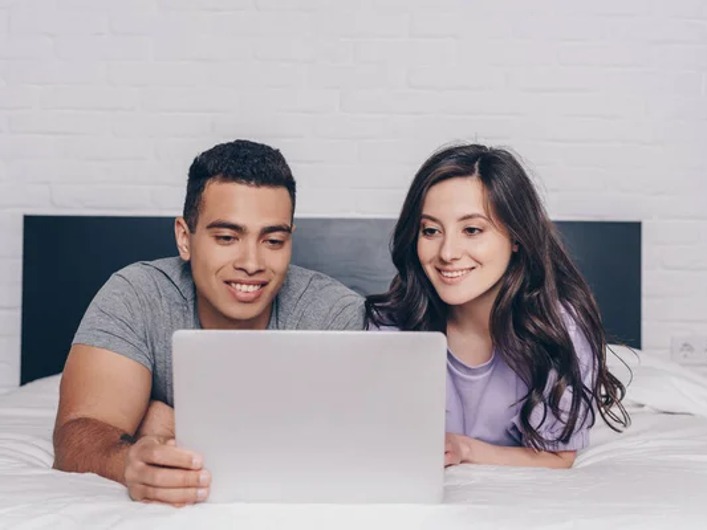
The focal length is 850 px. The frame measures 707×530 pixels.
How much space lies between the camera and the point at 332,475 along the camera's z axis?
3.30 ft

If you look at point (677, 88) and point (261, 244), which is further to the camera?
point (677, 88)

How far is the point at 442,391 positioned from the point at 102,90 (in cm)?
190

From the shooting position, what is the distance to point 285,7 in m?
2.55

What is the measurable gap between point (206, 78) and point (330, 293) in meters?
1.09

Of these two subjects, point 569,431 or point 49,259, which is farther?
point 49,259

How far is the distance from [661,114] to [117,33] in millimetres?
1666

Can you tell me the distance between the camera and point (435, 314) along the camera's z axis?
1.70 m

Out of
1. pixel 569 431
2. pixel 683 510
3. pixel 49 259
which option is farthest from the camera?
pixel 49 259

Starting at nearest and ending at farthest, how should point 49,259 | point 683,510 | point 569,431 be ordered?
point 683,510 < point 569,431 < point 49,259

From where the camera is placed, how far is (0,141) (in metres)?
2.55

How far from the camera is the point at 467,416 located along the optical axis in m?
1.60

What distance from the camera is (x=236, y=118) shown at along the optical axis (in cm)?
256

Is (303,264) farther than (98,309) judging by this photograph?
Yes

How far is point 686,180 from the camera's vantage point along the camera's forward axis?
103 inches

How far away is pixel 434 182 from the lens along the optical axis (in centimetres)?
163

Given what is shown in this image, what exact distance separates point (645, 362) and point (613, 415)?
61 cm

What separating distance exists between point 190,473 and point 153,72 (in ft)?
5.92

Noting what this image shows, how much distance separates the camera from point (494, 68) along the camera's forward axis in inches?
101

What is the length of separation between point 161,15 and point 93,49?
23 centimetres

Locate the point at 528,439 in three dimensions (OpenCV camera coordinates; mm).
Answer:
(312, 311, 1515)

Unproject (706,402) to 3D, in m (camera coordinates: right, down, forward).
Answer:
(0.83, 0.32, 1.99)

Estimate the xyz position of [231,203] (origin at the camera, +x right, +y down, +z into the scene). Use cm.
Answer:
(-23, -12, 158)
